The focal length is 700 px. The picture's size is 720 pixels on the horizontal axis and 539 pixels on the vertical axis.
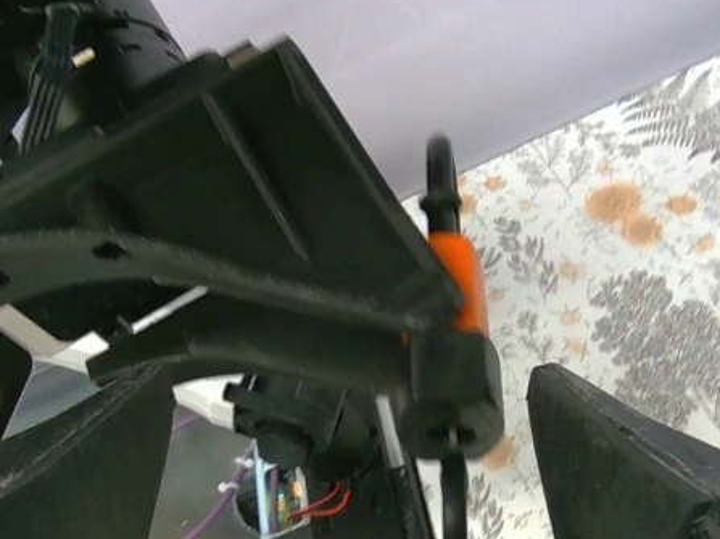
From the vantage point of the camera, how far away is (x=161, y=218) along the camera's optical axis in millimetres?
168

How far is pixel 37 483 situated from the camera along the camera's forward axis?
0.281ft

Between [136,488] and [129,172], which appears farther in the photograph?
[129,172]

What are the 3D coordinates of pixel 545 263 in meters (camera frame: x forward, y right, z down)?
(0.595, 0.158, -0.005)

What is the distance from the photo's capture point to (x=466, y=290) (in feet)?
0.50

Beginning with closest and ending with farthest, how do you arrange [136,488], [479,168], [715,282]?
[136,488], [715,282], [479,168]

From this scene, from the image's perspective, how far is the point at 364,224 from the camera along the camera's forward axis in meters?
0.16

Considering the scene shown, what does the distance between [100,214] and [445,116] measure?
59.9 centimetres

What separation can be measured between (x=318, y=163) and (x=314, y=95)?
17mm

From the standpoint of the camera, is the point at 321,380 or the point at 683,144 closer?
the point at 321,380

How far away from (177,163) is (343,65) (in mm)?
522

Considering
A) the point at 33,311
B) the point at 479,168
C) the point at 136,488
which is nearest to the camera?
the point at 136,488

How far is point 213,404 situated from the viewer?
44.9 cm

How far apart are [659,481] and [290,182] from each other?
0.11 meters

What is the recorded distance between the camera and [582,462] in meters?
0.12

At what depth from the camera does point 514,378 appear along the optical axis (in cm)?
53.9

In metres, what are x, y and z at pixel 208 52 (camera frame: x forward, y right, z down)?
(0.185, -0.040, -0.057)

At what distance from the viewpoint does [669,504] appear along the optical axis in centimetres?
8.3

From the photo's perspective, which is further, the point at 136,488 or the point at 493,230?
the point at 493,230

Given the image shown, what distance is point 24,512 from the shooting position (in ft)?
0.27

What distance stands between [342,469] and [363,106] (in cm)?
35.9

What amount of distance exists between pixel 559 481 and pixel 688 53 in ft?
2.22

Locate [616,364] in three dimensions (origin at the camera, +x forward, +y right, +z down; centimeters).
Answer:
(51.1, 18.8, 7.0)
